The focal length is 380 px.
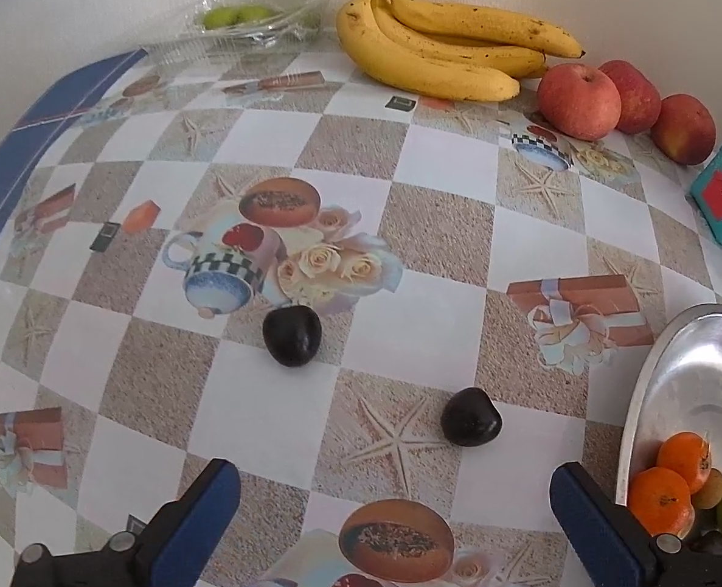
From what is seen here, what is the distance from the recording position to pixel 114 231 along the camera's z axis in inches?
8.90

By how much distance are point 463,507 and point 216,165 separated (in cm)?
26.5

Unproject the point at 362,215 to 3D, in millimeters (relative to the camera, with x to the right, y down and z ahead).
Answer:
(1, -47, 222)

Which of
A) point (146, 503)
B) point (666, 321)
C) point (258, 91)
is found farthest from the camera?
point (258, 91)

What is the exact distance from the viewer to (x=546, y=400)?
16.9 centimetres

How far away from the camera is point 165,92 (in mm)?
310

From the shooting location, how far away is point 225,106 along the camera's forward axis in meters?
0.281

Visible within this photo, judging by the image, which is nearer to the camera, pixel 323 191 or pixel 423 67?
pixel 323 191

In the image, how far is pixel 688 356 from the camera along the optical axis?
6.66 inches

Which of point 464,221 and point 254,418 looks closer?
point 254,418

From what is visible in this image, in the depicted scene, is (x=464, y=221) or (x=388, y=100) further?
(x=388, y=100)

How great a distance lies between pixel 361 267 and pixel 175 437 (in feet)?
0.438

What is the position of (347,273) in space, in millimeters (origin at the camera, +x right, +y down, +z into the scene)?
(-8, -11, 202)

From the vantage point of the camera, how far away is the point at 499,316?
19.0 cm

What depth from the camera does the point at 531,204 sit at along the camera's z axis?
0.226 meters

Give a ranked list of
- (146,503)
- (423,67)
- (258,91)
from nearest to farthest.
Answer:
(146,503)
(423,67)
(258,91)

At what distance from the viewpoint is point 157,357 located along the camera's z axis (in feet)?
0.603

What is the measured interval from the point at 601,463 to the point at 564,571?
0.061m

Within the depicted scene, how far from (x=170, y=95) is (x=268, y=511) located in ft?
1.226

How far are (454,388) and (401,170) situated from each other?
0.144 m

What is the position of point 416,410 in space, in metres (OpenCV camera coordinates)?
(0.026, 0.055, 0.169)

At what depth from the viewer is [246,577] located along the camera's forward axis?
5.15 inches

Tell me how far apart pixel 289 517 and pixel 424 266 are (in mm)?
148
